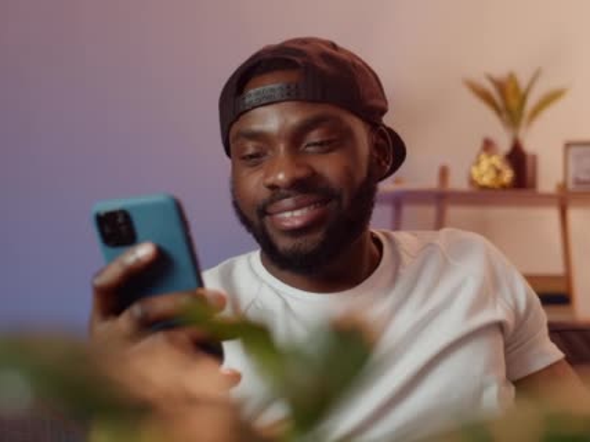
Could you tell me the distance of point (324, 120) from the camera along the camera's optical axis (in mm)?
1043

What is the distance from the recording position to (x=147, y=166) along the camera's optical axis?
331 centimetres

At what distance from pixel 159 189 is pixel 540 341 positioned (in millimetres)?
2339

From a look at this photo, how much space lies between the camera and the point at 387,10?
149 inches

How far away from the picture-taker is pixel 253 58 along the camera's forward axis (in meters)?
1.05

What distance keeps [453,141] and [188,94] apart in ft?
3.89

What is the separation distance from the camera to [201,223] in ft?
11.2

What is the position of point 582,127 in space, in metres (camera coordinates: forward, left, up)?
(3.91, -1.24, 0.40)

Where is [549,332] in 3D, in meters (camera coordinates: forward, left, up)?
(1.33, -0.38, -0.16)

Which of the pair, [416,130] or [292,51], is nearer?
[292,51]

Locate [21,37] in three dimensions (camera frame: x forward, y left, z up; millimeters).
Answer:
(3127, 967, 647)

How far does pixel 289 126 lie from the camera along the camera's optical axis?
1.02 meters

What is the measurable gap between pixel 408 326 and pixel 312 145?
0.24 m

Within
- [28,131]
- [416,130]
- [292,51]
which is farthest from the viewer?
[416,130]

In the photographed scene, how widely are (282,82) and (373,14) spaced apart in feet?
9.28

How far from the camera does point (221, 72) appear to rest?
11.3 ft

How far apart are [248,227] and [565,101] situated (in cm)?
312

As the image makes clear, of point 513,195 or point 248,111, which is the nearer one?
point 248,111

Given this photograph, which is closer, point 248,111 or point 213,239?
point 248,111

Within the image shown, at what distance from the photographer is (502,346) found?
1.09 meters

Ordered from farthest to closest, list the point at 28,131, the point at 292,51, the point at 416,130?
the point at 416,130 → the point at 28,131 → the point at 292,51

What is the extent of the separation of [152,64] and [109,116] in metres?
0.27

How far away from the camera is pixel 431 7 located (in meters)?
3.87
